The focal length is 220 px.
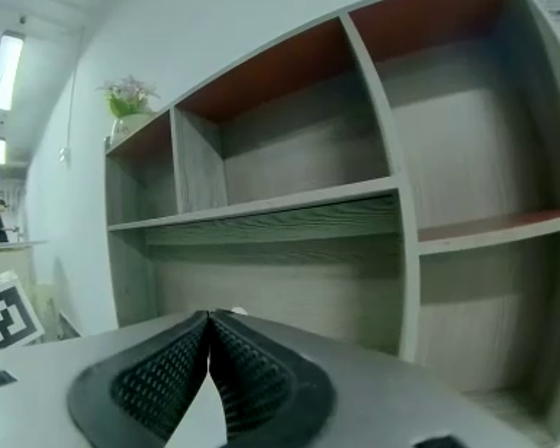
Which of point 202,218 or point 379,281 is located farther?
point 379,281

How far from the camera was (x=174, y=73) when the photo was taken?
49.5cm

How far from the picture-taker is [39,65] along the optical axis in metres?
0.99

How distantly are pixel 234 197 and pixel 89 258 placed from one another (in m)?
0.94

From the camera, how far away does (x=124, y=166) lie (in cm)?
50.0

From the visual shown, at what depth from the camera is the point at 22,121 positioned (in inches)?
57.20

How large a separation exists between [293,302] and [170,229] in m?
0.35

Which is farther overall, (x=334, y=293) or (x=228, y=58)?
(x=228, y=58)

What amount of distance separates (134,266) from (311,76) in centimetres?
62.4

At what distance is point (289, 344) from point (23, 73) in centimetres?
314.3

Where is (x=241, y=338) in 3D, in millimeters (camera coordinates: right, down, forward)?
(-14, 48, 86)

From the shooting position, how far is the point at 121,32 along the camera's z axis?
652 millimetres

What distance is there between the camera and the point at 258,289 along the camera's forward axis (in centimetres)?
43.1

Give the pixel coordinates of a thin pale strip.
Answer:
(190, 447)

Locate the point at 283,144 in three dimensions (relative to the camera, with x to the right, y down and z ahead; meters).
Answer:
(0.011, -0.145, 0.393)

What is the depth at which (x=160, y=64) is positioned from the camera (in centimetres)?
52.2

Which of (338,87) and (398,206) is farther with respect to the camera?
(338,87)

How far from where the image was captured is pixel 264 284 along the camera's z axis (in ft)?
1.39
